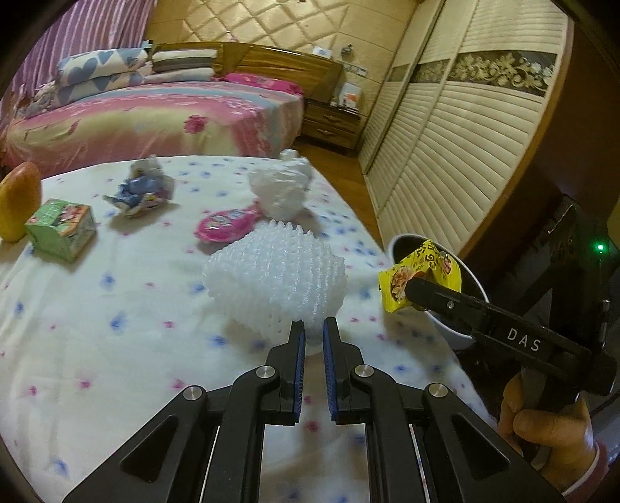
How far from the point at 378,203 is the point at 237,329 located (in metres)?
1.49

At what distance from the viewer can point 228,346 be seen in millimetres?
149

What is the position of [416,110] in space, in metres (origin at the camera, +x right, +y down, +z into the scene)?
(0.640, -0.963, 1.170)

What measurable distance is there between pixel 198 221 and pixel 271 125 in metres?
0.83

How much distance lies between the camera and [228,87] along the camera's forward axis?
1090 mm

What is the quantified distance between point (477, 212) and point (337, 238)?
0.58 m

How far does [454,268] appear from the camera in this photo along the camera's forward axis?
173mm

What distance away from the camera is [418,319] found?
0.22 m

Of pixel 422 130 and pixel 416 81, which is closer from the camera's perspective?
pixel 422 130

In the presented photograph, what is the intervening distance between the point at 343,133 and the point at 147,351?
94.11 inches

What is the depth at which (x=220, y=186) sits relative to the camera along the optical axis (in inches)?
11.01

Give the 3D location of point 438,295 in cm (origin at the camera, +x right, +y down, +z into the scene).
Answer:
(8.0, 1.9, 14.0)

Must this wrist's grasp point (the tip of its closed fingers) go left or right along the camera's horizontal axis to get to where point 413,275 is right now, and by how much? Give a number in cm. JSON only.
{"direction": "right", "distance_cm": 7.6}

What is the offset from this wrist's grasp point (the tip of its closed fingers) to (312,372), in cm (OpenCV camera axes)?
(0.0, 3.8, 2.3)

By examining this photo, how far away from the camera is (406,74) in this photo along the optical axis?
133.3 centimetres

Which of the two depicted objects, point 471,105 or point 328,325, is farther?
point 471,105

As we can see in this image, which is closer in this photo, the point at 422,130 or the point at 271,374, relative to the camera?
the point at 271,374

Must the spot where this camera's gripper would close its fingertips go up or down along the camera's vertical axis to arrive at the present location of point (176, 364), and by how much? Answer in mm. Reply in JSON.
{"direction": "down", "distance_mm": 28}

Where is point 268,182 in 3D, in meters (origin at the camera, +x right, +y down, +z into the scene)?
(-0.045, -0.084, 0.233)

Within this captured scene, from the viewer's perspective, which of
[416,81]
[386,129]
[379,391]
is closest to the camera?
[379,391]

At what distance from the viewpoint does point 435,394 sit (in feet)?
0.20

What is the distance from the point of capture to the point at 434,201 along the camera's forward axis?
2.796 feet

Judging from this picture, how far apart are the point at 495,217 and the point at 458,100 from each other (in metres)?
0.65

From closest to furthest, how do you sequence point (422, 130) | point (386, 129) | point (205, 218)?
point (205, 218) → point (422, 130) → point (386, 129)

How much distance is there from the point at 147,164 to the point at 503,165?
78.6 cm

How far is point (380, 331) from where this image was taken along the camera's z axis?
19.3cm

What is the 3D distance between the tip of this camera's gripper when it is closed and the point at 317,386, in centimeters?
4.8
